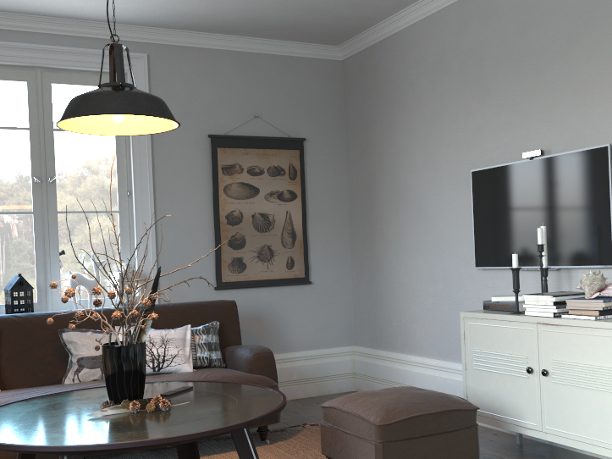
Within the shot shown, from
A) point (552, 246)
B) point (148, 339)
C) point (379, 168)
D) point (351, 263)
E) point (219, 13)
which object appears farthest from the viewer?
point (351, 263)

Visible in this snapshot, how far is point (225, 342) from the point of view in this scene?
15.9 ft

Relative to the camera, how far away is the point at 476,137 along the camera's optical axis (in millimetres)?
4626

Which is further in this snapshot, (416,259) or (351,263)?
(351,263)

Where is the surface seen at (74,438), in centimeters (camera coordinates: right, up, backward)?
(-81, -73, -260)

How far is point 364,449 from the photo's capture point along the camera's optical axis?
3141mm

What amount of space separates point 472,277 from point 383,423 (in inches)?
72.6

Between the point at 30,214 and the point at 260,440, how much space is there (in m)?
2.16

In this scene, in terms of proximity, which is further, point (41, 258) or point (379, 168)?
point (379, 168)

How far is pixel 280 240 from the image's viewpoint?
5.73m

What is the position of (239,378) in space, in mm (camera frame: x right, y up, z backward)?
(-378, -841, -4220)

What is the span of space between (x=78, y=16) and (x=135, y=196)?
4.07 ft

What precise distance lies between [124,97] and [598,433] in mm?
2400

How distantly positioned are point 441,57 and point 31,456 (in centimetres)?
340

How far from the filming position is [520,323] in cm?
356

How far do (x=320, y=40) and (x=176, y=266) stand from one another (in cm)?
205

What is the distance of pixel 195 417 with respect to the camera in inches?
113

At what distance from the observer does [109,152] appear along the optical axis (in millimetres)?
5276

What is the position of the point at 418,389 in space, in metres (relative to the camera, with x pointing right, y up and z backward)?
(0.53, -0.75, -3.49)

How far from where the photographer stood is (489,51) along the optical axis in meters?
4.51

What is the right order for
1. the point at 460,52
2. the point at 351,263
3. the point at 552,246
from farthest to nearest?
the point at 351,263 > the point at 460,52 > the point at 552,246

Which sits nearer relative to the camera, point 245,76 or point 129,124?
point 129,124

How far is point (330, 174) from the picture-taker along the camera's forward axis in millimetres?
5997
